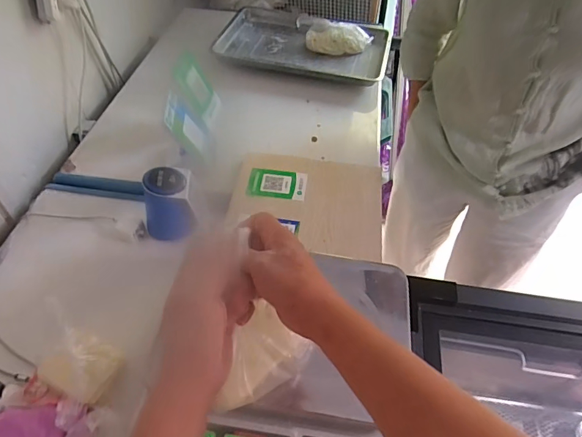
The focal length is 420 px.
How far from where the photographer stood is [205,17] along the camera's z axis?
4.313 ft

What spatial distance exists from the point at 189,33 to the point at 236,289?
1.053m

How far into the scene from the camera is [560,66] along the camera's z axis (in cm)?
69.9

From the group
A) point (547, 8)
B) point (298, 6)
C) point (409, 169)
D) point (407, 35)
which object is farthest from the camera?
point (298, 6)

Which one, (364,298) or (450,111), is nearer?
(364,298)

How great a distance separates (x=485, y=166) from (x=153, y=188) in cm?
63.0

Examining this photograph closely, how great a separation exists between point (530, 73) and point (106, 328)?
0.858 meters

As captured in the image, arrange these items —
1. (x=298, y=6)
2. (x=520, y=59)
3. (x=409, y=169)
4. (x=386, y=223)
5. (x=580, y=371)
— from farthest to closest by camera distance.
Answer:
(x=298, y=6) → (x=386, y=223) → (x=409, y=169) → (x=580, y=371) → (x=520, y=59)

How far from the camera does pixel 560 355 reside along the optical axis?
2.669 ft

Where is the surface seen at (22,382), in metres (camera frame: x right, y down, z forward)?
(-0.385, 0.235, 0.603)

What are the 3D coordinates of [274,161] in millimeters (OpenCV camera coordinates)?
(-37, -126, 926)

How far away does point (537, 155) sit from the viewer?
2.724 feet

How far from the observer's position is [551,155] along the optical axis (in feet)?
2.710

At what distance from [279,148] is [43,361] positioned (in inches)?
24.04

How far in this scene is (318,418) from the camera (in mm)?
498

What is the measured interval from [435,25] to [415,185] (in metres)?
0.359

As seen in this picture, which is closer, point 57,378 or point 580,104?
point 57,378

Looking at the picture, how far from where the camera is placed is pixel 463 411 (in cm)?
28.4

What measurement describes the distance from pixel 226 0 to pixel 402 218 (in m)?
1.034

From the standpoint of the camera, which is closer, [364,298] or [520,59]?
[364,298]

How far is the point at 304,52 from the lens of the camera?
130.3 cm

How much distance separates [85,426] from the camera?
0.533 meters

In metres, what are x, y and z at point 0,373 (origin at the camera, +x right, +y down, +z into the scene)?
(-0.416, 0.222, 0.602)
